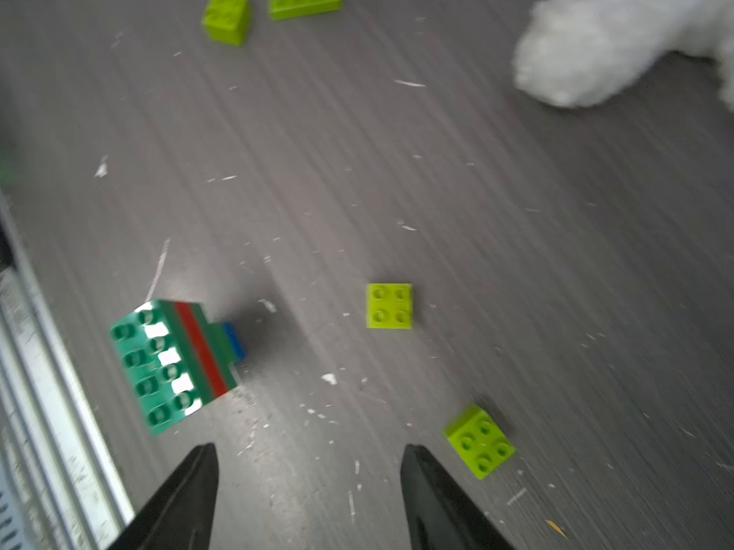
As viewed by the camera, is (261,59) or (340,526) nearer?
(340,526)

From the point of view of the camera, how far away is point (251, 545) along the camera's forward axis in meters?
0.24

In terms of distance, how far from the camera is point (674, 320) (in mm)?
266

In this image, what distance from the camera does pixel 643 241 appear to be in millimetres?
273

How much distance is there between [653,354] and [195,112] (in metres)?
0.41

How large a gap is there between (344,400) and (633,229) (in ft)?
0.81

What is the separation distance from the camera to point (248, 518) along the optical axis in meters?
0.24

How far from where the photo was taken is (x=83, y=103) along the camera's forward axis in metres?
0.28

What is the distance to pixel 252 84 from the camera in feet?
0.94

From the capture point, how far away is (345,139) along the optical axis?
279mm

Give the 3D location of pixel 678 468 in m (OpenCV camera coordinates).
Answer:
(0.206, 0.122, 0.254)

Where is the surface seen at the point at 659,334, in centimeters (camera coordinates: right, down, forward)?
(20.3, 4.0, 26.5)

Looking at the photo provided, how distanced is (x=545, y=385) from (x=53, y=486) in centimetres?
41.0

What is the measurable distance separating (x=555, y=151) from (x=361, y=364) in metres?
0.22

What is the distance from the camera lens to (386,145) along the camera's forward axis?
0.28 metres

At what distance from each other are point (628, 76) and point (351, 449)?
0.29 meters

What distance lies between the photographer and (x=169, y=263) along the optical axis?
264 millimetres

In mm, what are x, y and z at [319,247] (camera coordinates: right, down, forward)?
(-42, -22, 268)

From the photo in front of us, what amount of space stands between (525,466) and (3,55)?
610 millimetres

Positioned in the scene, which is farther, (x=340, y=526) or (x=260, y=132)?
(x=260, y=132)

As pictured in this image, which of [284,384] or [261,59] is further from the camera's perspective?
[261,59]
